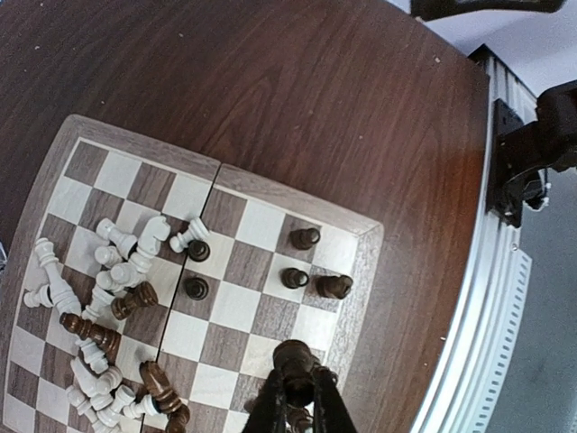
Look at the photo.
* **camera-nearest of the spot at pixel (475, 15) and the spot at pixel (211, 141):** the spot at pixel (211, 141)
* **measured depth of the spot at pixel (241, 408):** 19.2 cm
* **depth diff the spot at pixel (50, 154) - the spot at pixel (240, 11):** -9.8 cm
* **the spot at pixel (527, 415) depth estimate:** 29.5 cm
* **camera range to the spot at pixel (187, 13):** 26.4 cm
